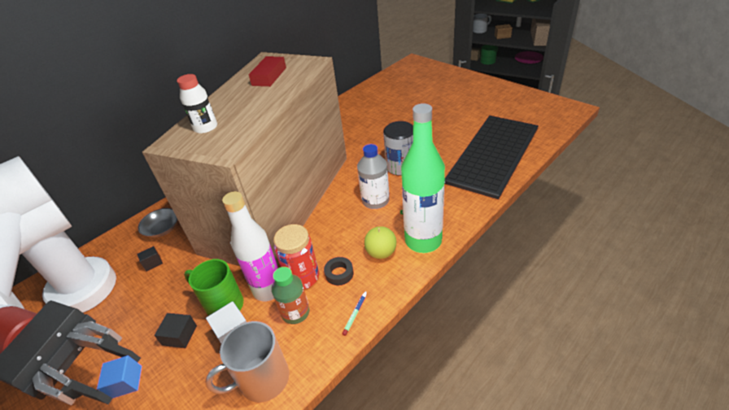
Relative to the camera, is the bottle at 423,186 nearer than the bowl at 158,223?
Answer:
Yes
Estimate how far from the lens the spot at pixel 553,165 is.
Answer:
87.3 inches
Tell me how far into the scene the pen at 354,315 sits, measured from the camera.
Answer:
30.4 inches
